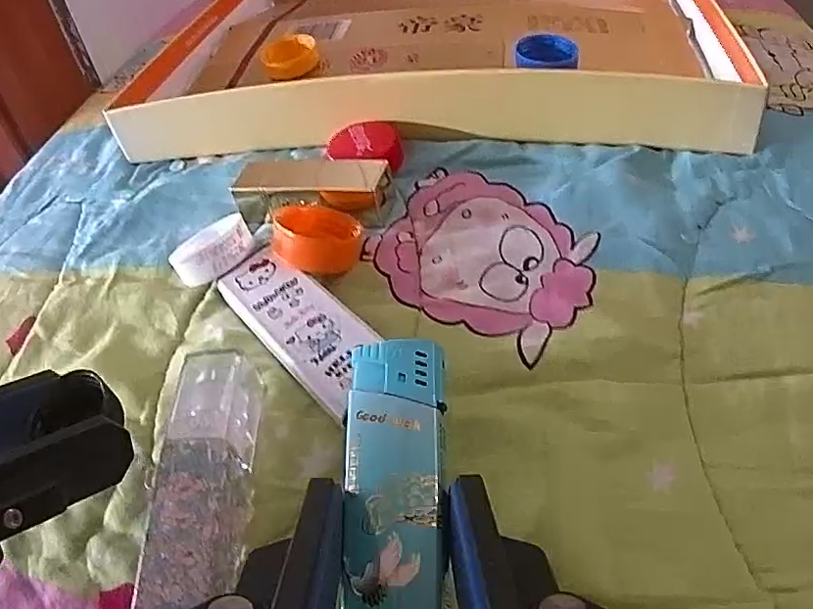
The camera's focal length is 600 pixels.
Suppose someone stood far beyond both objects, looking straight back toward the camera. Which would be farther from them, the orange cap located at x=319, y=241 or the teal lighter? The teal lighter.
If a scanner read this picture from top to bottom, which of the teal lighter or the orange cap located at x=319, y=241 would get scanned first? The orange cap.
